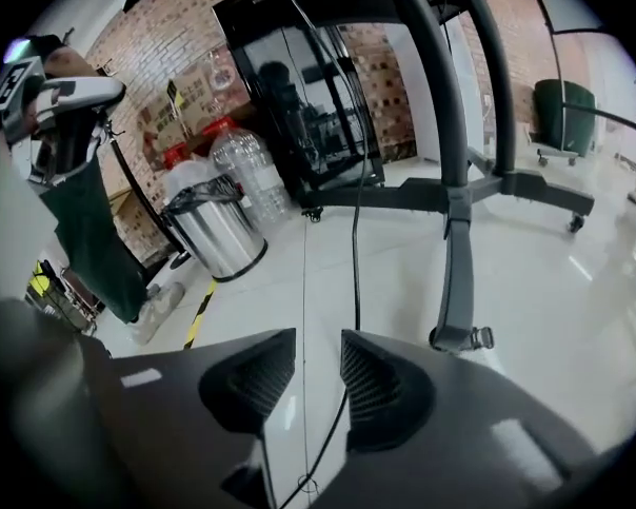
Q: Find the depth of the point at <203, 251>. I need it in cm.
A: 42.0 centimeters
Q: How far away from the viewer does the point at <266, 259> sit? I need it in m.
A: 0.500 meters
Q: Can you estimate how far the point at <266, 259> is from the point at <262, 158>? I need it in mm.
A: 358 millimeters
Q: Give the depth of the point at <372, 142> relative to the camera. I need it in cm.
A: 48.3 centimeters
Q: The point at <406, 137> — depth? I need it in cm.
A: 81.6 centimeters
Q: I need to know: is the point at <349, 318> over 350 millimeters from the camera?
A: no
